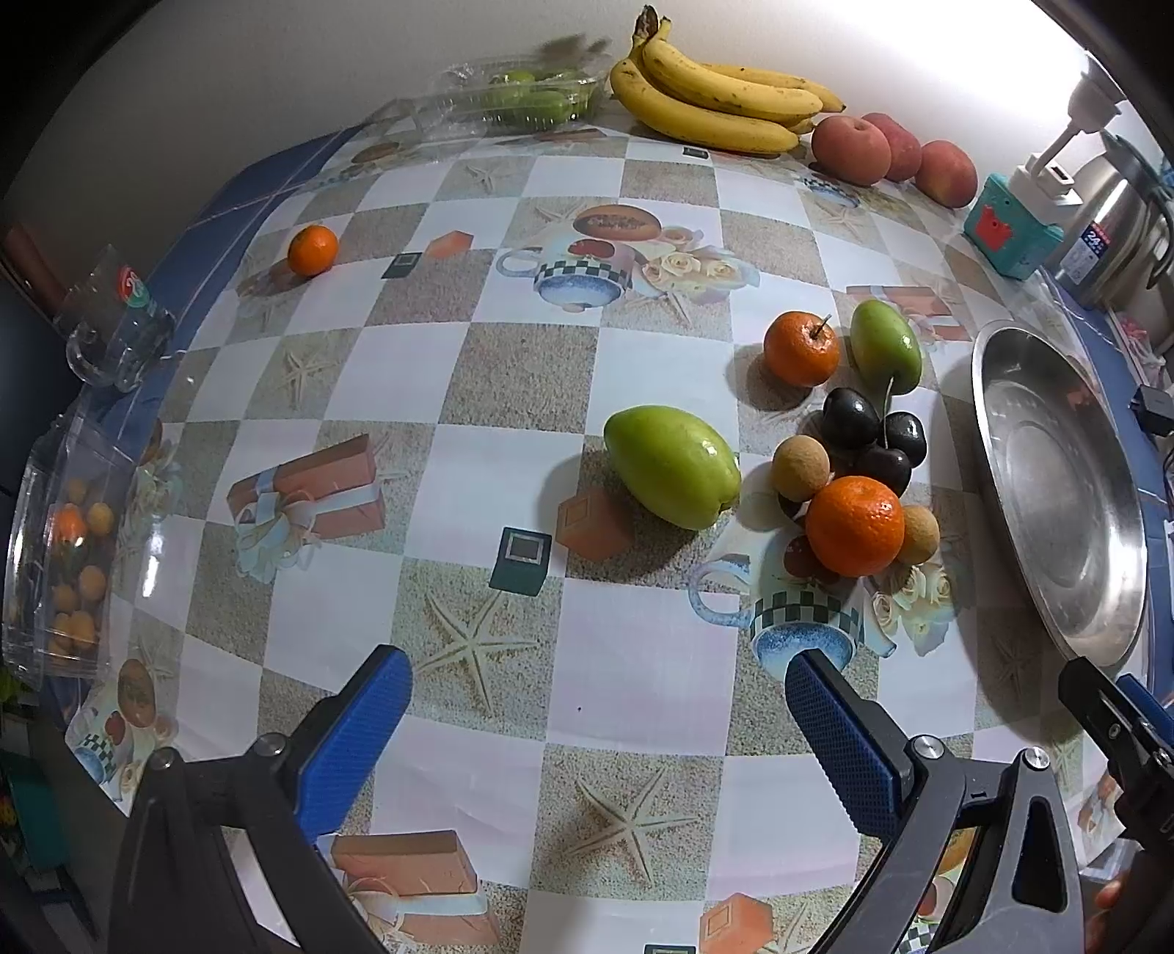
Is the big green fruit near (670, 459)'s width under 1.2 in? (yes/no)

no

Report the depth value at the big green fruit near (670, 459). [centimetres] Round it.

15 cm

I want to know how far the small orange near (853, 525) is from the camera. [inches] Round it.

6 in

